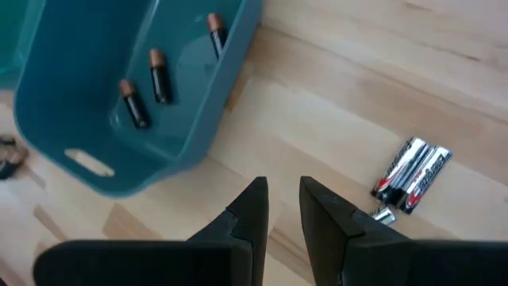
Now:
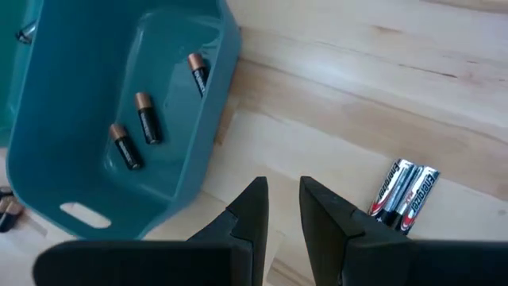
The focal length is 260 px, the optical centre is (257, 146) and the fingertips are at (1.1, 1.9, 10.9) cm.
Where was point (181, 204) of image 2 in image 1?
[185, 165]
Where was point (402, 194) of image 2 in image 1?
[411, 172]
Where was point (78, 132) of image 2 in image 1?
[87, 82]
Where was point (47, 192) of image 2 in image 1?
[52, 137]
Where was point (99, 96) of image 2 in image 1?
[112, 49]
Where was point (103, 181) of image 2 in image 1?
[107, 135]
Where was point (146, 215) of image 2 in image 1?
[149, 171]
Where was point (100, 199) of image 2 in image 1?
[104, 151]
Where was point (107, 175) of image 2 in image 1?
[112, 129]
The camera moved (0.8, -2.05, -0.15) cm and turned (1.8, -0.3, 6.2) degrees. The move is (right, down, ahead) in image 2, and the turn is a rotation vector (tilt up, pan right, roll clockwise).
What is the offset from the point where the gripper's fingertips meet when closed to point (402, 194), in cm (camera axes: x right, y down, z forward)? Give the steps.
Match in image 1: (411, 172)
Lens distortion: small
Without the rotation = (411, 172) rotated by (-1.8, 0.3, -6.2) degrees = (416, 163)
Disparity in y = 163 - 194 = -31 px
Pixels from centre = 163 - 146 = 17 px
Depth = (focal length * move down - pixels from centre * move ahead) / disparity = (260 * (-2.05) - 17 * (-0.15)) / (-31) = (-533 - (-2.55)) / (-31) = -530.45 / (-31) = 17.1 cm
Right of the camera: about 9.7 cm
Down from the camera: about 3.2 cm
From the fingertips = (right, down, depth) - fingertips = (9.7, 3.2, 17.1) - (1.1, 1.9, 10.9) = (8.6, 1.3, 6.2) cm
Between the fingers? no
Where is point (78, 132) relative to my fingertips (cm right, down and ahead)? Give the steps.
Match in image 1: (87, 82)
Lens distortion: small
Without the rotation = (87, 82) rotated by (-1.8, 0.3, -6.2) degrees = (85, 109)
Disparity in y = 109 - 132 = -23 px
Pixels from centre = 109 - 146 = -37 px
Depth = (focal length * move down - pixels from centre * move ahead) / disparity = (260 * (-2.05) - (-37) * (-0.15)) / (-23) = (-533 - 5.55) / (-23) = -538.55 / (-23) = 23.4 cm
Right of the camera: about -16.3 cm
Down from the camera: about -1.3 cm
From the fingertips = (right, down, depth) - fingertips = (-16.3, -1.3, 23.4) - (1.1, 1.9, 10.9) = (-17.4, -3.2, 12.5) cm
Between the fingers? no
